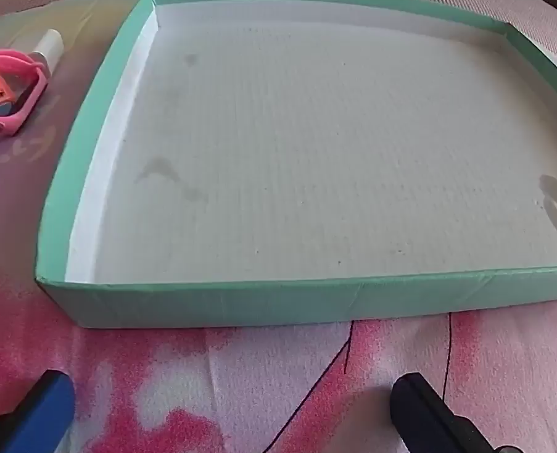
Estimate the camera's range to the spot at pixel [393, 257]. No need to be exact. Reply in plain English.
The range from the camera to the spot at pixel [393, 257] is 13 centimetres.
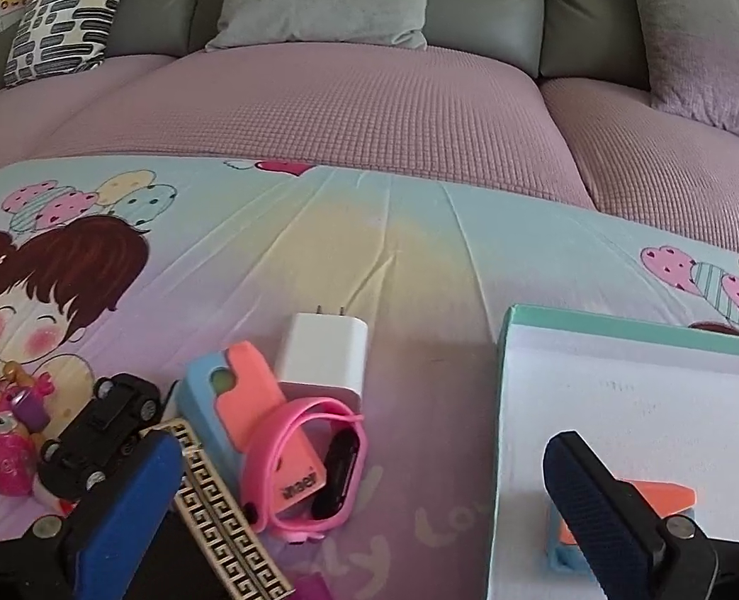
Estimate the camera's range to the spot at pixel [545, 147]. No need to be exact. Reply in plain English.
The range from the camera to the spot at pixel [545, 147] is 45 centimetres.
